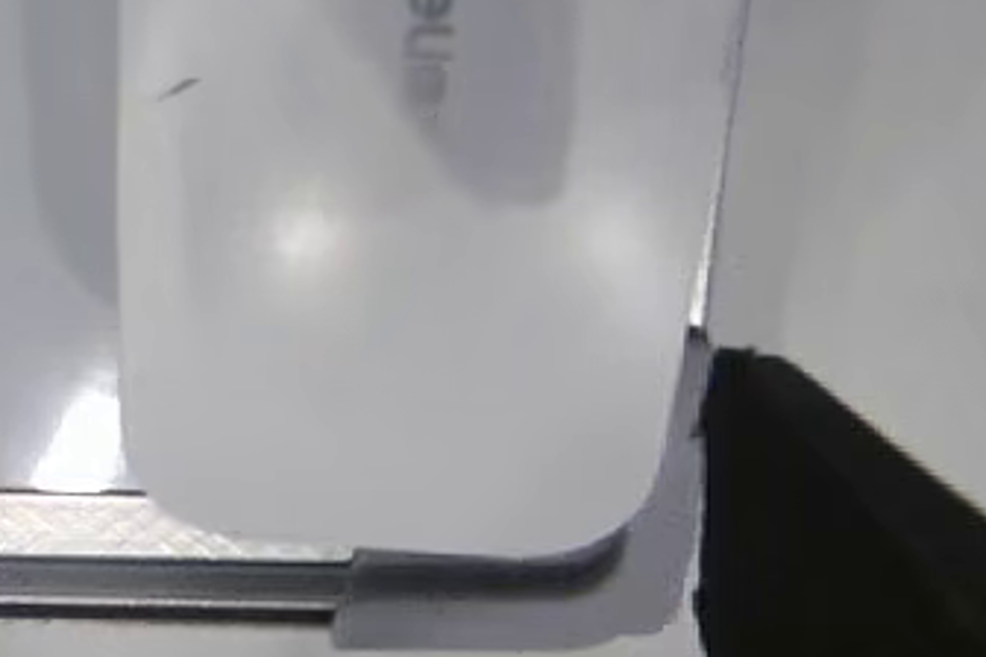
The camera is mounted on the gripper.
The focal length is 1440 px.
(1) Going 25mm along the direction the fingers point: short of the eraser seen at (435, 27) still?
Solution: yes
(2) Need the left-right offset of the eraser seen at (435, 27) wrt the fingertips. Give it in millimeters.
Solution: right 12
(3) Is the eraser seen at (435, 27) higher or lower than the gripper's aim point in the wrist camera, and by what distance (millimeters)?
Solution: up 23
